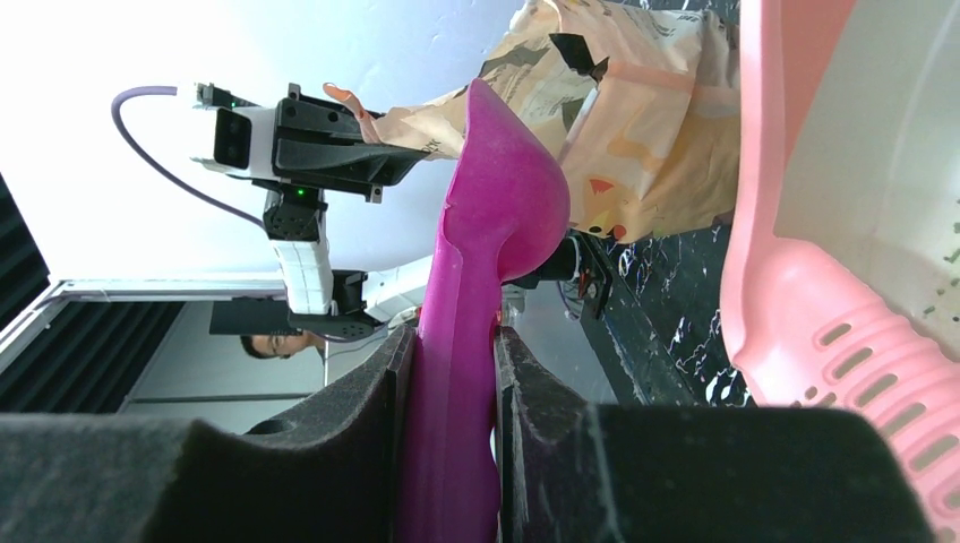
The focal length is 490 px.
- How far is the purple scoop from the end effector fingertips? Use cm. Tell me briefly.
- 4.5 cm away.
